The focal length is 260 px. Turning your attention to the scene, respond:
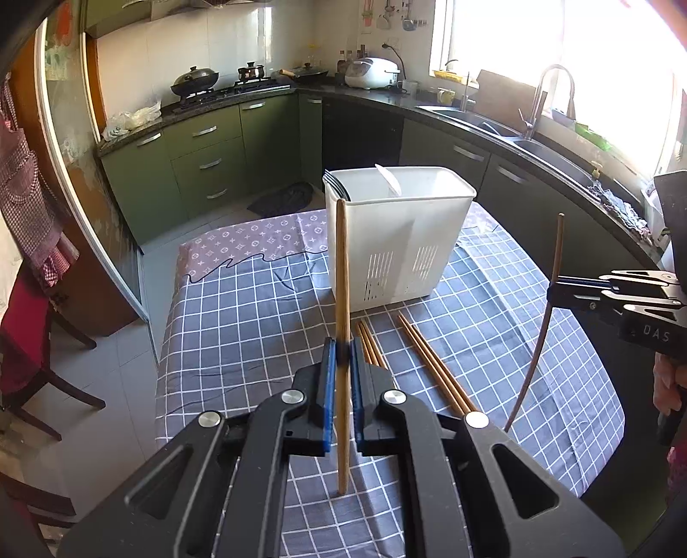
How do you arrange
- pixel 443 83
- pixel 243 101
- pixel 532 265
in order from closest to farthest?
pixel 532 265
pixel 443 83
pixel 243 101

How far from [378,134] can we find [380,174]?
100.8 centimetres

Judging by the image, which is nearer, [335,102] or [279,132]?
[335,102]

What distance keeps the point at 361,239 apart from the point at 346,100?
1.220m

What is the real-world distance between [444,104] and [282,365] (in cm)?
143.5

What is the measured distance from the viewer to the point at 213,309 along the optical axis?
0.320 metres

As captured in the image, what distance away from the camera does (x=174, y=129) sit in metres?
1.068

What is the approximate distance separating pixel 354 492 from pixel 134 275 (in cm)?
152.1

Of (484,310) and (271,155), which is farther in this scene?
(271,155)

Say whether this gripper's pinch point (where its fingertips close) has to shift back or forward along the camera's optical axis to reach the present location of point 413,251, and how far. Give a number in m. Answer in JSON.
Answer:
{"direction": "forward", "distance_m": 0.130}

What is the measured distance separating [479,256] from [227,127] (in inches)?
60.20

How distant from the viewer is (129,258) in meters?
1.134

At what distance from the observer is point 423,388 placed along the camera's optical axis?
257 millimetres

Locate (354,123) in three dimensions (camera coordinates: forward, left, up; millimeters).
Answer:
(1154, -65, 791)

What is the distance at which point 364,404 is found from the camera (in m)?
0.076

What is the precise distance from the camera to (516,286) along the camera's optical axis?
357mm

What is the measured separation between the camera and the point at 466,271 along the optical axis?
0.374 metres

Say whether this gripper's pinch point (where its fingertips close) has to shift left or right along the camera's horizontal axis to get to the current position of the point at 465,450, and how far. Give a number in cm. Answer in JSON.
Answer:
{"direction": "right", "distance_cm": 3.4}

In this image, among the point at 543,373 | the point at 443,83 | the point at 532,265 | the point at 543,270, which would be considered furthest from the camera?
the point at 443,83

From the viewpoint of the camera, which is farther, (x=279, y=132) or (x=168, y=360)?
(x=279, y=132)

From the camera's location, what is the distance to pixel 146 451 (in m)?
0.677

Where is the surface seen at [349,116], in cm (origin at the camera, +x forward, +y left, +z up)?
(115.0, -4.1, 83.3)

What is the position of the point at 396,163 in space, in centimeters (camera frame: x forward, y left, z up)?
(108.4, -25.0, 52.9)

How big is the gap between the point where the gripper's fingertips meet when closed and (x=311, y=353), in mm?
165

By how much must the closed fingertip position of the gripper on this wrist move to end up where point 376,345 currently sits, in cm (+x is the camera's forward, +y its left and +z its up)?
(15.9, -4.0, -3.8)

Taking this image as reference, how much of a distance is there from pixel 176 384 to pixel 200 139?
1.491 metres

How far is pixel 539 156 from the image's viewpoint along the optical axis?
81.1 cm
